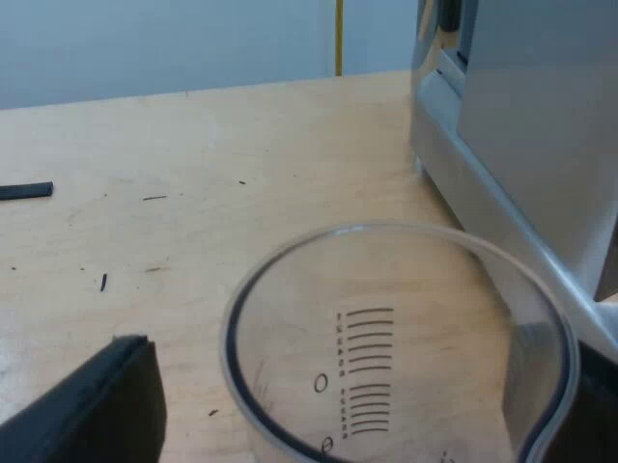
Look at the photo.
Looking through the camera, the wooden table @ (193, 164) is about 0.351 meters away.
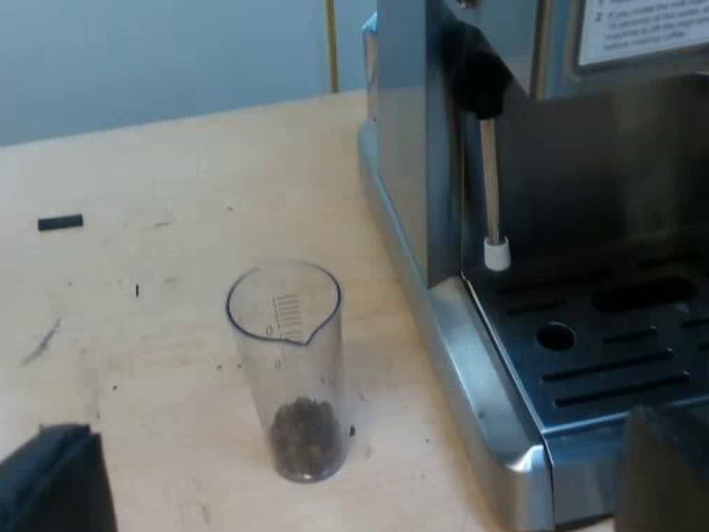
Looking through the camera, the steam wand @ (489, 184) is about 0.403 meters away.
